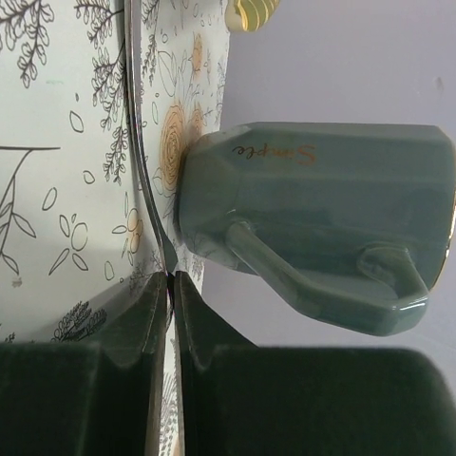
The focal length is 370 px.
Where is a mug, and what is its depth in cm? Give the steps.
Position in the image: (313, 208)
Edge pixels: (178, 224), (452, 231)
Size in pixels = sqrt((452 - 178)^2 + (231 - 224)^2) = 274 px
True size: about 11.0 cm
Distance from the camera = focal length * true size / size in pixels = 370 * 11.0 / 274 = 14.9 cm
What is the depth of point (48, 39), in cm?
7.6
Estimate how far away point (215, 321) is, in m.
0.094
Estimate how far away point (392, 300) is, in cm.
11.8
